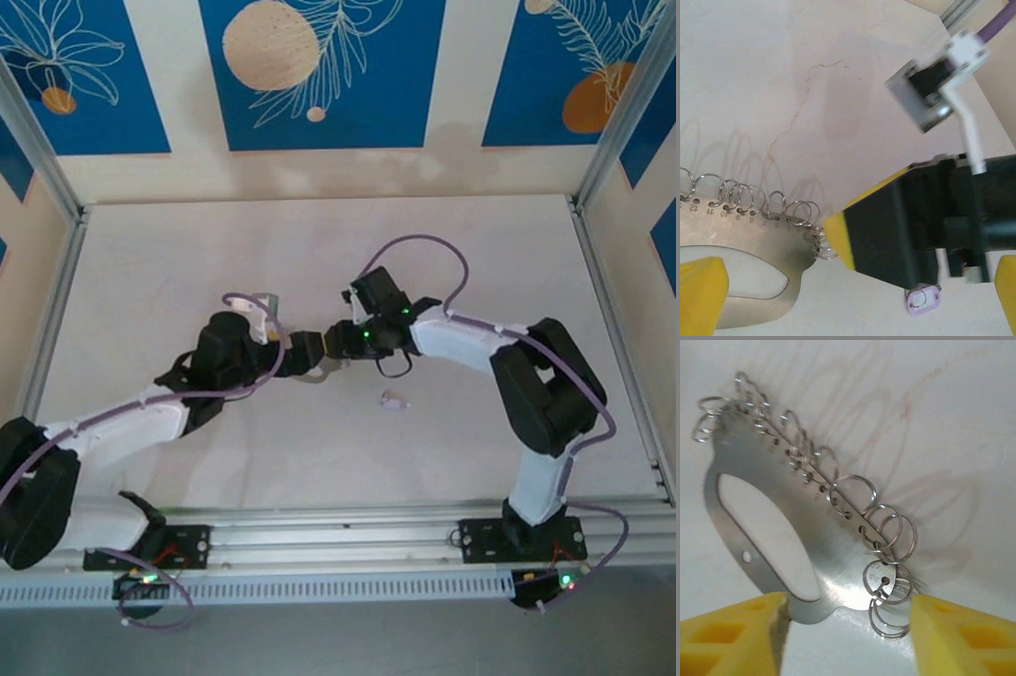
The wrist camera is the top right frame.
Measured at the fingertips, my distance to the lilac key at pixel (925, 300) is 215 millimetres.
